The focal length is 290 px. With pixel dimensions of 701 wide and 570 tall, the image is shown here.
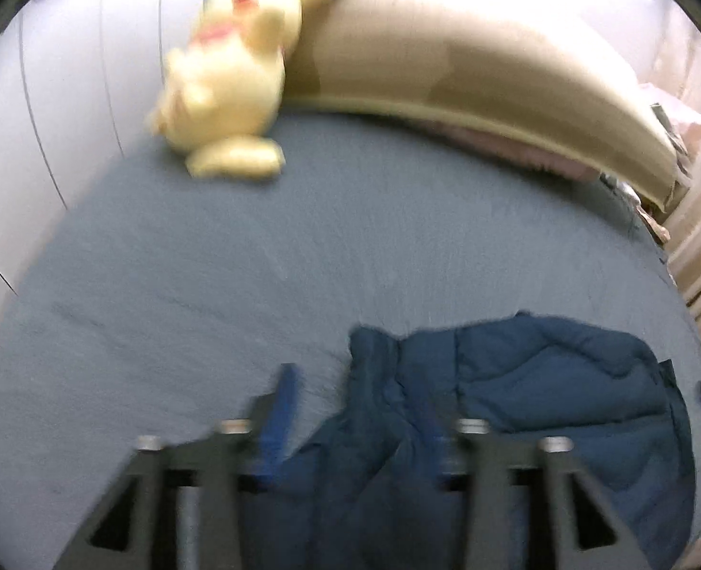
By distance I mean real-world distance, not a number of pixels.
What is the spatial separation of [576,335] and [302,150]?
41.5 cm

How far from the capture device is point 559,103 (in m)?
0.34

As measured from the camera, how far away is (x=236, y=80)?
28.8cm

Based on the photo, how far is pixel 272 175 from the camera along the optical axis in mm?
356

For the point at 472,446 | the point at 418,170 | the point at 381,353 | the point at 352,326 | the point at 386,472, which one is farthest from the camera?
the point at 418,170

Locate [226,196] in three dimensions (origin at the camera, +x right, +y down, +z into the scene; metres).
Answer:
(-0.149, -0.107, 0.318)

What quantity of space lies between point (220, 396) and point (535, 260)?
1.312 feet

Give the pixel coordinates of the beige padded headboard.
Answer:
(471, 68)

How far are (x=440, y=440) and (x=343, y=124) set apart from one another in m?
0.55

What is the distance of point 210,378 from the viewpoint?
0.629ft

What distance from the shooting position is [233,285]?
0.802 ft

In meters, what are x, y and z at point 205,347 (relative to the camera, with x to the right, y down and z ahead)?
(-0.113, 0.047, 0.206)

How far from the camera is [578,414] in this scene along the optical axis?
13.0 centimetres

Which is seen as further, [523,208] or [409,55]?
[523,208]

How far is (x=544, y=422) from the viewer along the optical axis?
134mm

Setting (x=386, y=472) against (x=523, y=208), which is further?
(x=523, y=208)

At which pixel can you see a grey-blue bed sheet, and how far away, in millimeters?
(256, 263), 263 millimeters

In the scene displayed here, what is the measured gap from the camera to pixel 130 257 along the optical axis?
245 mm

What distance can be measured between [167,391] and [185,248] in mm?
145
